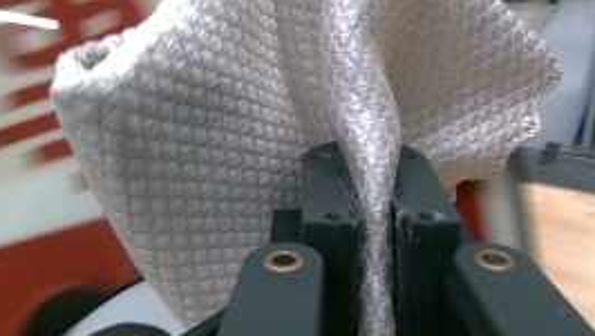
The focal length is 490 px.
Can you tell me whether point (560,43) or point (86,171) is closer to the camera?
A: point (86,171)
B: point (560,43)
A
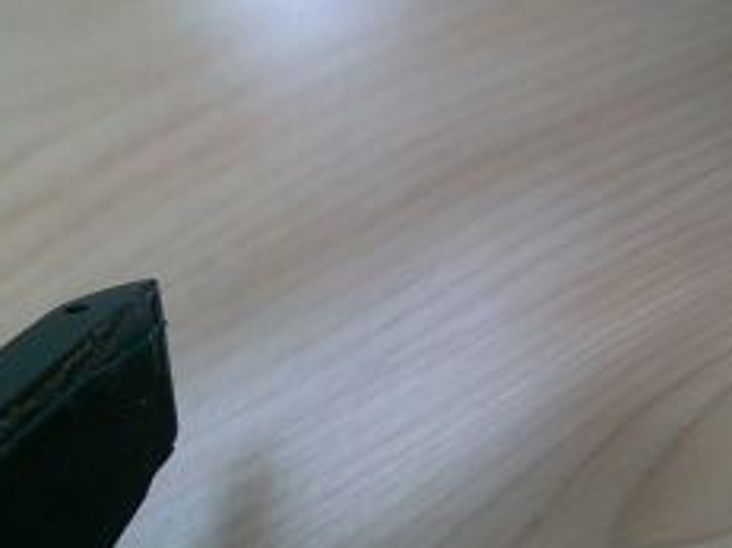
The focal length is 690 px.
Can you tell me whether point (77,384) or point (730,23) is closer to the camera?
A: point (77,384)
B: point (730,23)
A
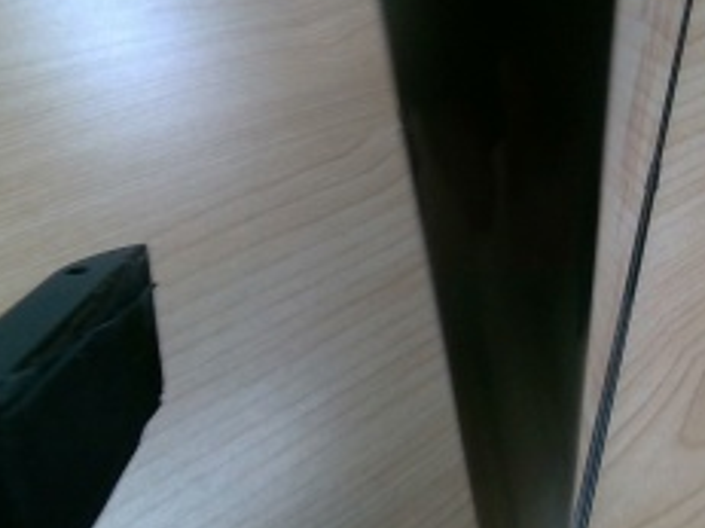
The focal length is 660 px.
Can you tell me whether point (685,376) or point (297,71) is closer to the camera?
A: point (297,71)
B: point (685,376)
B
